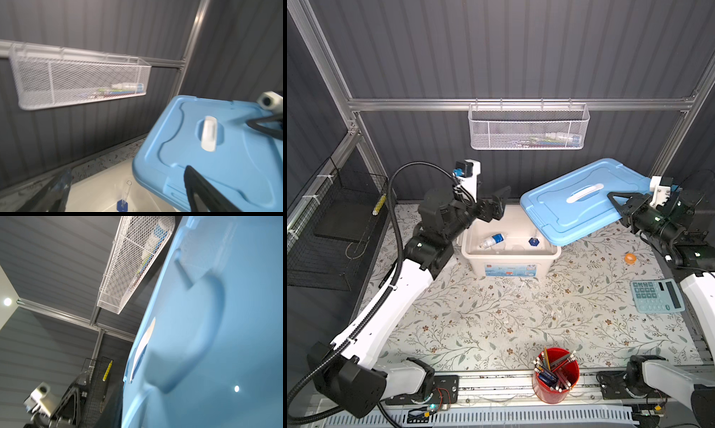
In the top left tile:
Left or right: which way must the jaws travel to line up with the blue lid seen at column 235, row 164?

Right

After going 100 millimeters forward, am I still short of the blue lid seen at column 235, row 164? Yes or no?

No

